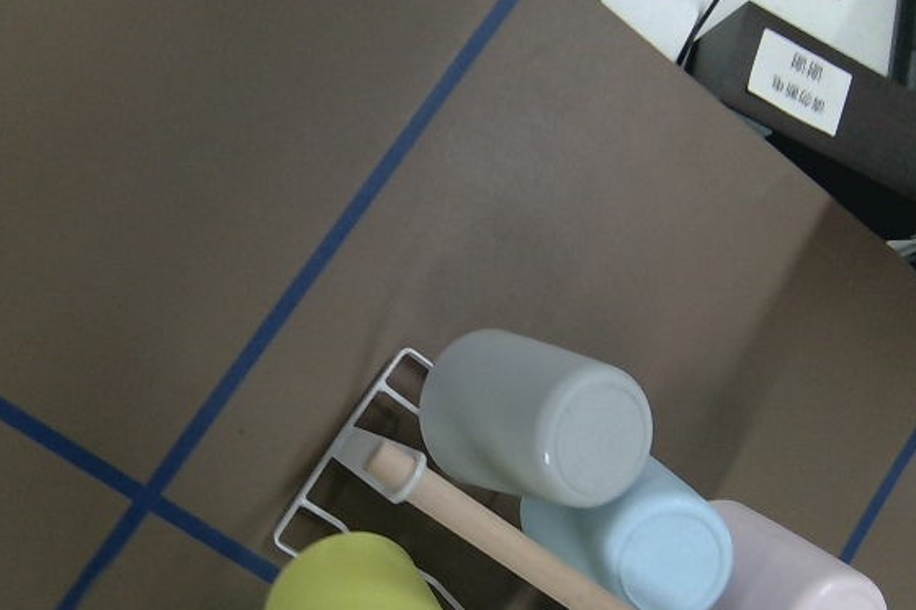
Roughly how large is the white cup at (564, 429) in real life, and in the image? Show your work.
Actual size ≈ 10.2 cm
Edge pixels: (423, 389), (647, 453)
Apparent size = √((647 − 423)² + (453 − 389)²) = 233 px
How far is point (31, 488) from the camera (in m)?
0.392
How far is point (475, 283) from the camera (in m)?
0.449
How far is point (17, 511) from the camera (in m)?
0.390
